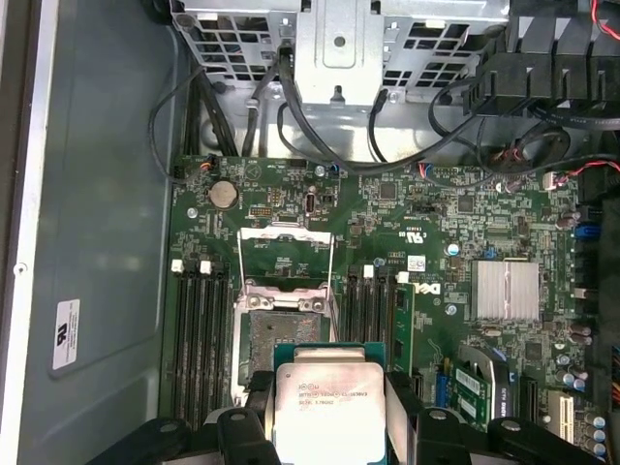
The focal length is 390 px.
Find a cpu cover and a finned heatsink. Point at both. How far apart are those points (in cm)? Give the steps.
Cpu cover: at (287, 254), depth ≈ 28.6 cm
Finned heatsink: at (506, 288), depth ≈ 27.2 cm
Gap across the image ≈ 15.8 cm
Depth gap = 28.6 − 27.2 = 1.4 cm
Distance = √(gap across the image² + depth gap²) = √(15.8² + 1.4²) = 15.9 cm
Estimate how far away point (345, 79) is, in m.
0.21
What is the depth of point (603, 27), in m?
0.21
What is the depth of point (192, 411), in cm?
27.7
